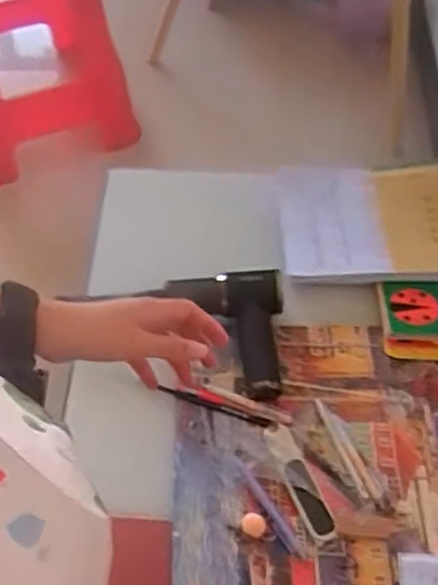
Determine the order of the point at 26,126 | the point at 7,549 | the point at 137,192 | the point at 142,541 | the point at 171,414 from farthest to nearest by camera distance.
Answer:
1. the point at 26,126
2. the point at 137,192
3. the point at 171,414
4. the point at 142,541
5. the point at 7,549

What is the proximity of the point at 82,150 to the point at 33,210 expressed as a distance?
0.195m

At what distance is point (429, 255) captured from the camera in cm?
106.7

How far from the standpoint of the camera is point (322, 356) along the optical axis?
3.185 feet

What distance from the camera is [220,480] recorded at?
33.80 inches

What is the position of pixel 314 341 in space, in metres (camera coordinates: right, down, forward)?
(0.129, 0.068, 0.985)

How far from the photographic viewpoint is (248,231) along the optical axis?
112.3cm

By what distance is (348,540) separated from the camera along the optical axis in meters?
0.813

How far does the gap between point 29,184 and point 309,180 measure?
0.782 m

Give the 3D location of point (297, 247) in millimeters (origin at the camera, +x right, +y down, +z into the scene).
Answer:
(115, -65, 1088)

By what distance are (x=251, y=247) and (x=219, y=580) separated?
524 mm

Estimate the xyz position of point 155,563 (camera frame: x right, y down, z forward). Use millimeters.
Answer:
(-72, 310, 798)

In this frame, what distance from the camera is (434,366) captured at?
96.9 cm

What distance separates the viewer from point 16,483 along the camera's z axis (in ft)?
0.834

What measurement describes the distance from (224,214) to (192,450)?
40.3 centimetres

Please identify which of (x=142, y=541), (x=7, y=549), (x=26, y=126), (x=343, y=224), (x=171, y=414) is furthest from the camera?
(x=26, y=126)

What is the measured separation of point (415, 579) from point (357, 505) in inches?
4.00

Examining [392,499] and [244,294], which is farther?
[244,294]

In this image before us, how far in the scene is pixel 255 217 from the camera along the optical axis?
1.108 metres

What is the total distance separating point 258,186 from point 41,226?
77.8 cm

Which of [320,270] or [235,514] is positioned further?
[320,270]

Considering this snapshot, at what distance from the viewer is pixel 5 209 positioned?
5.660ft

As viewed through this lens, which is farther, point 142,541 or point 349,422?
point 349,422
